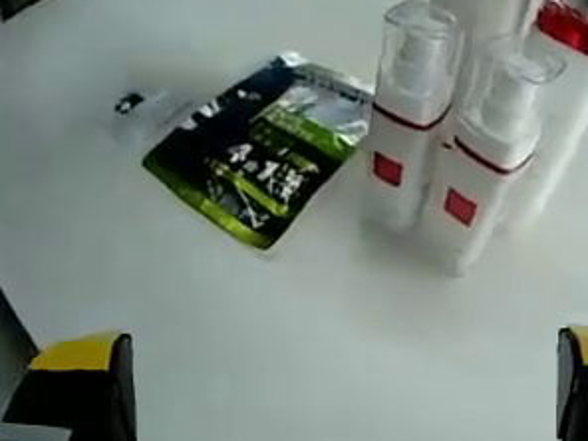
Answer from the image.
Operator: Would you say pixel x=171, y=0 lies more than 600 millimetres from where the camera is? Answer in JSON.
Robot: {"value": false}
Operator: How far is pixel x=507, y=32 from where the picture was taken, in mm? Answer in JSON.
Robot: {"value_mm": 153}
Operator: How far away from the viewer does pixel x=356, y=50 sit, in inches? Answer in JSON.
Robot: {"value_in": 13.5}
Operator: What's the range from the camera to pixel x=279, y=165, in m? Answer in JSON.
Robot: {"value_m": 0.256}
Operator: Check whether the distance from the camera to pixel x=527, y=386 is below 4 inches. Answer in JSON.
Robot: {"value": false}
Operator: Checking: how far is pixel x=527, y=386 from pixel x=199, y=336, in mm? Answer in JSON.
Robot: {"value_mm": 158}
